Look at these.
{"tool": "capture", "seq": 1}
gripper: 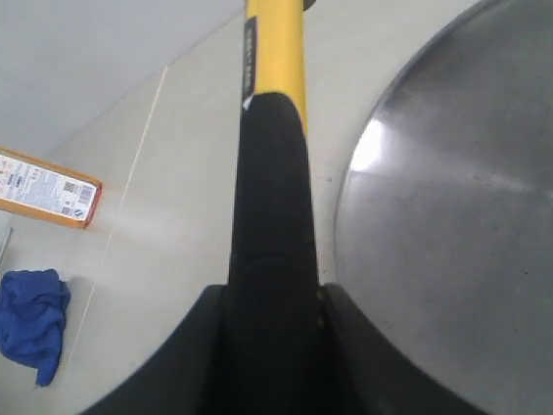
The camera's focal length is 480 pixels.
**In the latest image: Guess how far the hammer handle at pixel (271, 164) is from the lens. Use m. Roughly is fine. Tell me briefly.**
Somewhere near 0.11m.

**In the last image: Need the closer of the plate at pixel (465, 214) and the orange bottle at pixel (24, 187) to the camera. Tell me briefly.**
The plate.

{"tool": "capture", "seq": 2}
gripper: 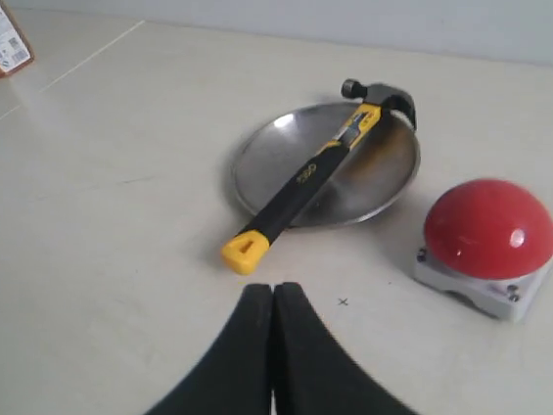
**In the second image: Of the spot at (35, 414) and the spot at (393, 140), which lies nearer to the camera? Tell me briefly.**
Looks like the spot at (35, 414).

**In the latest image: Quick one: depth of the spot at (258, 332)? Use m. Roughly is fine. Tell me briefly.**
Around 0.09m.

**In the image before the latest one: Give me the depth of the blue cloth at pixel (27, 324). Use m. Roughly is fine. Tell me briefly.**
That's 0.69m.

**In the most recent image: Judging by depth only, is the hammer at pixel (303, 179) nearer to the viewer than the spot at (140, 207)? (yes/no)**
Yes

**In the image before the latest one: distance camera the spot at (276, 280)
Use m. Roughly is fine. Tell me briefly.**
It's roughly 0.09m from the lens.

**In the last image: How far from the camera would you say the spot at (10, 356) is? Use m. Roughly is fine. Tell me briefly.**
Roughly 0.45m.

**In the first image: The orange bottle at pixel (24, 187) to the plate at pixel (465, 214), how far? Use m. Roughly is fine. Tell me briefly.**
They're about 0.70m apart.

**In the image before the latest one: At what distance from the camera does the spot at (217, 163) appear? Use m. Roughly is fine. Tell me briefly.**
0.47m.

